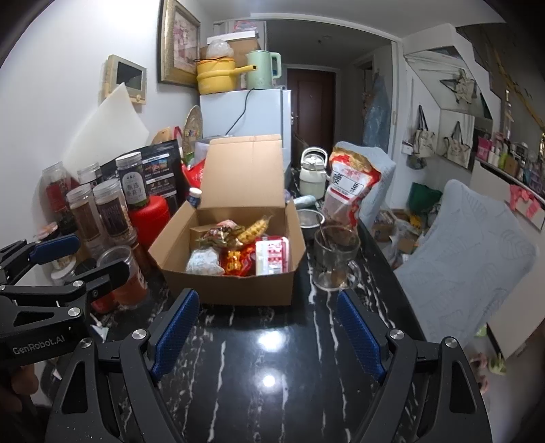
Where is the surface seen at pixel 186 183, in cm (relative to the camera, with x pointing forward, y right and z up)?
(53.3, -22.4, 13.4)

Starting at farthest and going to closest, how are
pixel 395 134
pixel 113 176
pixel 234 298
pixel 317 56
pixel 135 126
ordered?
1. pixel 317 56
2. pixel 395 134
3. pixel 135 126
4. pixel 113 176
5. pixel 234 298

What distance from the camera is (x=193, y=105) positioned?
1.051 meters

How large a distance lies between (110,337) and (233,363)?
0.253 metres

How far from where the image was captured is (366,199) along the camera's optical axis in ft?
2.353

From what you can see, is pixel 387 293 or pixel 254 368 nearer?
pixel 254 368

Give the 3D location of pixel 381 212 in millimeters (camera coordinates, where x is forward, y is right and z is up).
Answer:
(1788, 1074, 189)

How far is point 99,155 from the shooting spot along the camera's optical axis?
1.313 ft

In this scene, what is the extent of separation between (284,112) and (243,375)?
3.838ft

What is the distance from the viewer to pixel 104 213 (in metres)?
0.313

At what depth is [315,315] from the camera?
1.164 ft

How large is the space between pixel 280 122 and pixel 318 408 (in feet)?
3.950

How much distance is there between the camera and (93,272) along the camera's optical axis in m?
0.095

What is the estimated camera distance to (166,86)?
0.719 m

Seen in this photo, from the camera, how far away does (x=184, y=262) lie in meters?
0.448

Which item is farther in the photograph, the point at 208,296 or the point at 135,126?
the point at 135,126

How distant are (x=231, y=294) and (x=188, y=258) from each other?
0.581 feet
